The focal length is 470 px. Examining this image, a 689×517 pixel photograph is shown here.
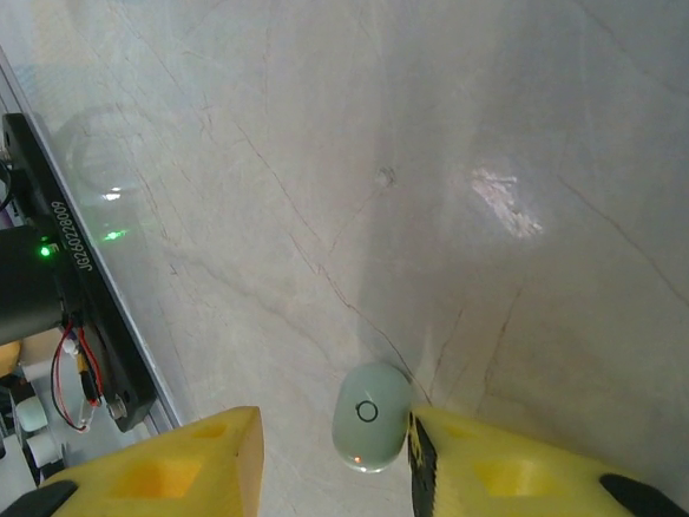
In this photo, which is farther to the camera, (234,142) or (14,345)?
(14,345)

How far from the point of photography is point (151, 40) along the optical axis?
138mm

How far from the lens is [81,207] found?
0.24 m

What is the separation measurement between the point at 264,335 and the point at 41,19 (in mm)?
185

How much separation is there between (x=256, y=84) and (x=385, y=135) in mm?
40

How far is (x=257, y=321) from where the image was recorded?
0.452ft

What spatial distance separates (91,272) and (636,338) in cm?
25.0

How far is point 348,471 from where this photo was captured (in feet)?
0.41

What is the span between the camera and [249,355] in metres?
0.15

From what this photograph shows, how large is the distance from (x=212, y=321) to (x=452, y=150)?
0.367ft

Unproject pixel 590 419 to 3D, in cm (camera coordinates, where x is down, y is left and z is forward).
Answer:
(2.5, -3.8, 7.3)

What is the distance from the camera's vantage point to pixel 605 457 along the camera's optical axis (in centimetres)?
7.3

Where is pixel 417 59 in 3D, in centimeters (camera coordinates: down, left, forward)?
(-3.3, -1.2, 7.7)

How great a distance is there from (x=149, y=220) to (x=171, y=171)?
34 mm

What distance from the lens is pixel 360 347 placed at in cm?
10.7

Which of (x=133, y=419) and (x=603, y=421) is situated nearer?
(x=603, y=421)

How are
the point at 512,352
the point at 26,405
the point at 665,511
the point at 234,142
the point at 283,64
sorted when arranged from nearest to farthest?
the point at 665,511, the point at 512,352, the point at 283,64, the point at 234,142, the point at 26,405

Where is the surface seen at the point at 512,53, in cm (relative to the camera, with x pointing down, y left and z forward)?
(-2.9, -2.4, 6.6)

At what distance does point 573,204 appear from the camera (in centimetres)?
6.6

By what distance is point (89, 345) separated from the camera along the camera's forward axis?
25.9cm

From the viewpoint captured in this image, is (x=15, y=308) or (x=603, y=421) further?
(x=15, y=308)

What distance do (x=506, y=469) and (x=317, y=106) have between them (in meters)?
0.07

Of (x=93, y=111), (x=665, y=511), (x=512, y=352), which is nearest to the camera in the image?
(x=665, y=511)
